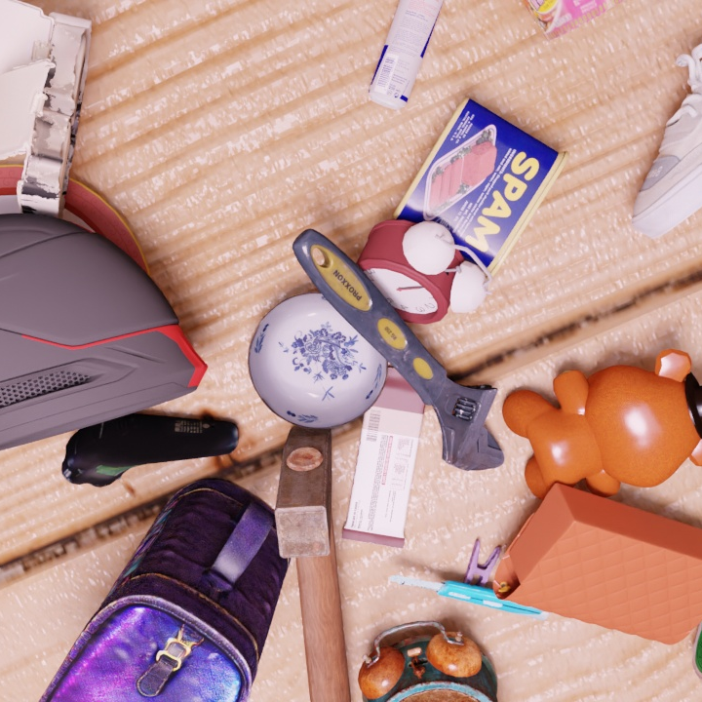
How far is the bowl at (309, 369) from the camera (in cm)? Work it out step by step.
Edges: (263, 317), (360, 416)
Physical size parallel to the image plane ≈ 11.5 cm
Size in pixels = √((360 − 263)² + (416 − 317)²) = 139 px
Focal length ≈ 890 px
Depth = focal length × physical size ÷ size in pixels = 890 × 11.5 ÷ 139 = 73.6 cm
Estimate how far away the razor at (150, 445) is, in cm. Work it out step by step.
Edges: (61, 469), (236, 424)
Physical size parallel to the image plane ≈ 15.6 cm
Size in pixels = √((236 − 61)² + (469 − 424)²) = 181 px
Depth = focal length × physical size ÷ size in pixels = 890 × 15.6 ÷ 181 = 76.7 cm
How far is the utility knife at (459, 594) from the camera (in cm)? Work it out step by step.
Edges: (393, 575), (547, 613)
Physical size parallel to the image plane ≈ 13.8 cm
Size in pixels = √((547 − 393)² + (613 − 575)²) = 159 px
Depth = focal length × physical size ÷ size in pixels = 890 × 13.8 ÷ 159 = 77.2 cm
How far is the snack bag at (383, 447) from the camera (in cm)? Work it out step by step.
Edges: (393, 368), (364, 542)
Physical size parallel to the image plane ≈ 15.2 cm
Size in pixels = √((393 − 364)² + (542 − 368)²) = 176 px
Depth = focal length × physical size ÷ size in pixels = 890 × 15.2 ÷ 176 = 76.9 cm
